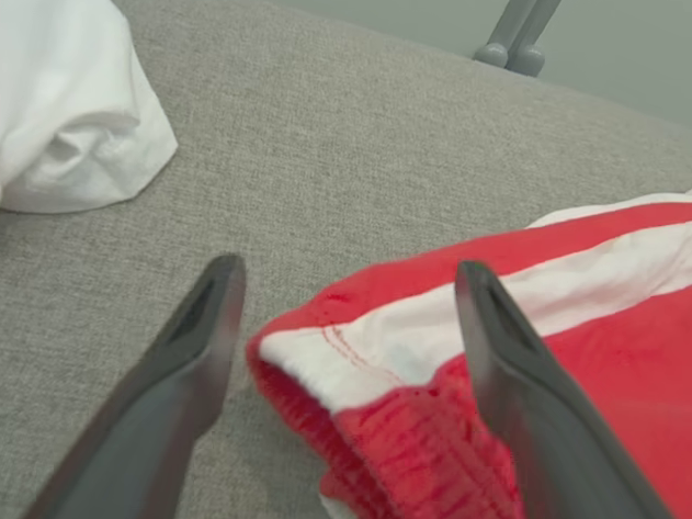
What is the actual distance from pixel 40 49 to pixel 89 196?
0.04 metres

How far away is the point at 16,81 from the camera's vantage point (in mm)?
140

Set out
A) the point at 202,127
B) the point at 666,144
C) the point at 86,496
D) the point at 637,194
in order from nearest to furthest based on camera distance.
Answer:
the point at 86,496 → the point at 202,127 → the point at 637,194 → the point at 666,144

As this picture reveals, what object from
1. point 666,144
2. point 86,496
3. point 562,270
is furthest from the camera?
point 666,144

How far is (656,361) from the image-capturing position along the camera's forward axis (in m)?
0.17

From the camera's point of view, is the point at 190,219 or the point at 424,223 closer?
the point at 190,219

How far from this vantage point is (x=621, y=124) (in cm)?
31.4

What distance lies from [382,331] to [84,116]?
3.87 inches

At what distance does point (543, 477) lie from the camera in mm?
69

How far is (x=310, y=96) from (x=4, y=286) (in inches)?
5.53

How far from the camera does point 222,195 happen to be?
0.18 m

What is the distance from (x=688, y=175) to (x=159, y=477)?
12.31 inches

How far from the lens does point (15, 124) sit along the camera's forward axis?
0.443 feet

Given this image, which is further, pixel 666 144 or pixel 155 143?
pixel 666 144

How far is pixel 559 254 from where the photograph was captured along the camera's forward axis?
16.9 centimetres

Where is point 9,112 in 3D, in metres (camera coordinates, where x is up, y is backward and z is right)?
(0.038, -0.135, -0.088)

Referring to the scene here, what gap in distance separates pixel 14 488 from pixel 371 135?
0.17 m

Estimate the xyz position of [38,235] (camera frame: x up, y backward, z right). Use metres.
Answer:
(0.007, -0.147, -0.086)

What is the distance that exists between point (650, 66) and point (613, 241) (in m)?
0.59

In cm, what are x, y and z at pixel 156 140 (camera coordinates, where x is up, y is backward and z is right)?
(3.8, -17.0, -6.1)

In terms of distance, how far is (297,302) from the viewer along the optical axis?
15.8cm

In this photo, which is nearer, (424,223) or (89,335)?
(89,335)

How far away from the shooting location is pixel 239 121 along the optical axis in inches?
7.92
